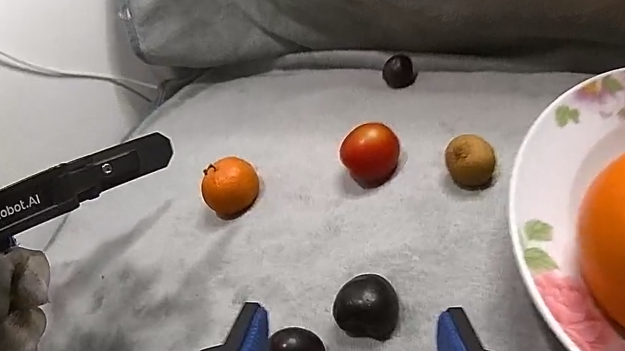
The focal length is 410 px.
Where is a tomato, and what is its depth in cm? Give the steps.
Position in the image: (369, 152)
Endpoints: (348, 173), (395, 133)
Apparent size = sqrt((395 - 348)^2 + (173 - 133)^2) = 62 px
Physical size ≈ 3.3 cm
Depth = focal length * physical size / apparent size = 410 * 3.3 / 62 = 21.8 cm
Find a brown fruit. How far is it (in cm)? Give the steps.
Position in the image: (470, 162)
Endpoints: (470, 134), (470, 190)
Apparent size = 190 - 134 = 56 px
Physical size ≈ 2.7 cm
Depth = focal length * physical size / apparent size = 410 * 2.7 / 56 = 19.8 cm
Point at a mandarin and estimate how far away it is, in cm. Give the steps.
Position in the image: (229, 185)
Endpoints: (209, 207), (251, 164)
Apparent size = sqrt((251 - 209)^2 + (207 - 164)^2) = 60 px
Physical size ≈ 3.8 cm
Depth = focal length * physical size / apparent size = 410 * 3.8 / 60 = 26.0 cm
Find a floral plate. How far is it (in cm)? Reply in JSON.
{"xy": [554, 162], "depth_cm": 16.4}
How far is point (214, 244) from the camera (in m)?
0.246
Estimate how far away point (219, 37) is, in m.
0.362
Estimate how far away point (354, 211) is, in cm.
22.2
